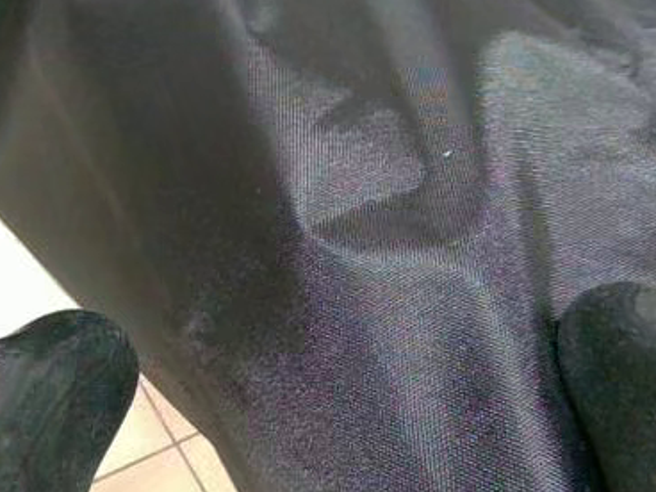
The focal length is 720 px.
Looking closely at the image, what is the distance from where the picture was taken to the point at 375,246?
0.359ft

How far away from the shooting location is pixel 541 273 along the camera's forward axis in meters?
0.109

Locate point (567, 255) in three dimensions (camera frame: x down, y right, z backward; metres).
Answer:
(0.002, 0.036, -0.110)

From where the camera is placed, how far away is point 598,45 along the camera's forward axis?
0.462 feet

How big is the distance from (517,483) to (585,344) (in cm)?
2.0

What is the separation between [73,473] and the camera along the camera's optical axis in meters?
0.077

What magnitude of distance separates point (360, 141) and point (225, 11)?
42 mm

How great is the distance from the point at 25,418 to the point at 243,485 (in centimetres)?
5.0

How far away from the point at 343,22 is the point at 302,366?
65mm

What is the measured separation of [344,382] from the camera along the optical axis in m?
0.103

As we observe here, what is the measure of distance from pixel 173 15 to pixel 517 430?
10.2 centimetres

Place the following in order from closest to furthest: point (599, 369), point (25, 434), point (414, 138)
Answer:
point (25, 434)
point (599, 369)
point (414, 138)

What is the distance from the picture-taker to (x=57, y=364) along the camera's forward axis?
7.7 centimetres

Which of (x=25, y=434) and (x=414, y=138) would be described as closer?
(x=25, y=434)

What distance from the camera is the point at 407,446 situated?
0.097m

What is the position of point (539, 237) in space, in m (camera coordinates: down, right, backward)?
(-0.001, 0.032, -0.111)

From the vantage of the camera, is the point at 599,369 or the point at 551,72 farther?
the point at 551,72

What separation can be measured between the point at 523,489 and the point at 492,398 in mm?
12

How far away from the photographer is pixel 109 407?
0.091 metres

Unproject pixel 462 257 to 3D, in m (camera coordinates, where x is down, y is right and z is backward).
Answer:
(0.002, 0.020, -0.109)

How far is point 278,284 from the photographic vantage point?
4.41 inches

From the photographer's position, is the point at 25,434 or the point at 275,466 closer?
the point at 25,434

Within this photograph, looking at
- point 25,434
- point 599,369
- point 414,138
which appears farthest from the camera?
point 414,138
